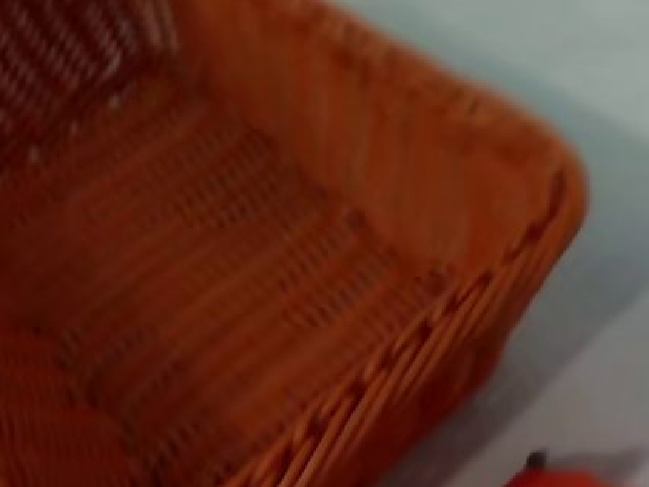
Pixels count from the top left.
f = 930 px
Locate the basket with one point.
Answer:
501,127
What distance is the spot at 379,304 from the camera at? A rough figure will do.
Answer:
about 43 cm
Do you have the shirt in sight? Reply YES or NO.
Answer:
NO
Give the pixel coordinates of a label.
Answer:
not found
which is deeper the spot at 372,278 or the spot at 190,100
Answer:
the spot at 190,100
